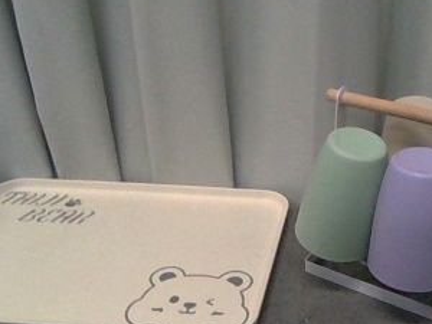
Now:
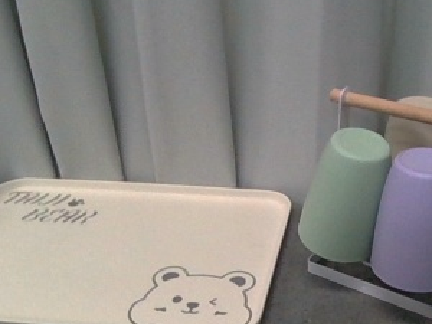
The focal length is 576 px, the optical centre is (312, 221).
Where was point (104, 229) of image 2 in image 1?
[101, 229]
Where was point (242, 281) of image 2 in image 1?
[239, 281]
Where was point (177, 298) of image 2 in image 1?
[174, 299]
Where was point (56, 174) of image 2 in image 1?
[54, 175]
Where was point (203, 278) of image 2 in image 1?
[201, 278]
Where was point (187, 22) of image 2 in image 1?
[184, 22]
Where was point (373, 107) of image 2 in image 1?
[370, 106]
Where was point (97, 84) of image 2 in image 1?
[94, 84]
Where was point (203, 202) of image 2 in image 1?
[201, 202]
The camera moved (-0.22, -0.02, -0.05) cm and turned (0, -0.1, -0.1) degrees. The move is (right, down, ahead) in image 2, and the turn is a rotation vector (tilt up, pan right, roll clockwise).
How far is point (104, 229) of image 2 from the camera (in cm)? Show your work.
In image 1: (101, 229)
Lens distortion: small
Corrected for the turn = (101, 229) rotated by (0, 0.1, 0.1) degrees = (102, 229)
Shift in x = 102 - 104 = -2 px, too small to triangulate
Depth ~ 66.8 cm
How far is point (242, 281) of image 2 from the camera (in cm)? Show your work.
In image 1: (239, 281)
Lens distortion: small
Corrected for the turn = (239, 281) rotated by (0, 0.1, 0.1) degrees = (240, 281)
Shift in x = 240 - 242 = -2 px, too small to triangulate
Depth ~ 58.3 cm
